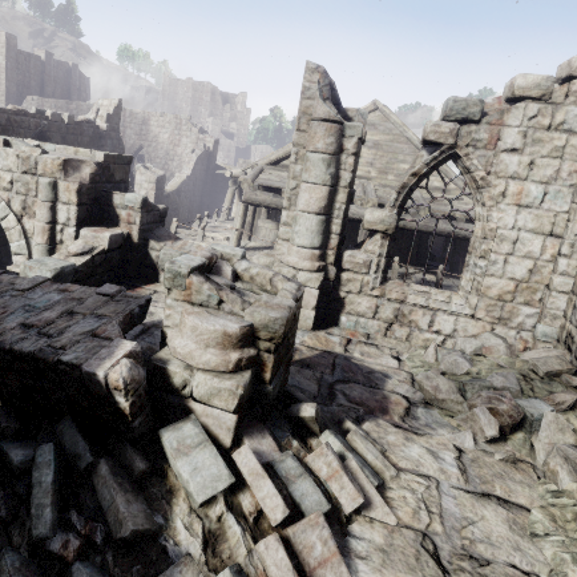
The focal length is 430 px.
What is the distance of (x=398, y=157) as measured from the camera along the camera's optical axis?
54.6 feet

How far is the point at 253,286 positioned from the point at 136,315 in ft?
4.90

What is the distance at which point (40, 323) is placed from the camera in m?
4.40

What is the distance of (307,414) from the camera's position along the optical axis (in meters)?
4.98

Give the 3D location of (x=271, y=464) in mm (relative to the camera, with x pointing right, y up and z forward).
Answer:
(-183, -1680, 4308)

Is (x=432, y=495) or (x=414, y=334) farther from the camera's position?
(x=414, y=334)

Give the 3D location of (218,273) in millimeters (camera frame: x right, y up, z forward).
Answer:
(-880, 206, 5214)

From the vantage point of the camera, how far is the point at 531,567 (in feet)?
14.7

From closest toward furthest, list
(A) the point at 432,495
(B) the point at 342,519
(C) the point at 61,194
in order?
(B) the point at 342,519
(A) the point at 432,495
(C) the point at 61,194

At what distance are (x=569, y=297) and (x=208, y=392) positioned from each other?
24.4 feet

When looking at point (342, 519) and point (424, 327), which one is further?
point (424, 327)

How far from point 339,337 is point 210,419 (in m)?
5.27

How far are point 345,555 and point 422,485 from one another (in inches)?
59.5

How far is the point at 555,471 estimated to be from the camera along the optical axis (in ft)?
18.6

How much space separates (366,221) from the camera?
29.5 ft

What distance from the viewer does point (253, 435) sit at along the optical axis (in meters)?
4.43

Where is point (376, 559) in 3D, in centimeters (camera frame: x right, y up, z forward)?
(76, -239, 415)

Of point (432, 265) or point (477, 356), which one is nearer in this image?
point (477, 356)

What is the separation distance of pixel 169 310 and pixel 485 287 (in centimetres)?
682

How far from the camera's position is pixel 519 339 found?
9092mm

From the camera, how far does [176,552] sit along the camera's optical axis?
340 centimetres

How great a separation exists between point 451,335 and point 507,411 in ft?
10.3

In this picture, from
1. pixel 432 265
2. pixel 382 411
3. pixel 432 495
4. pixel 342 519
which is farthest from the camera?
pixel 432 265
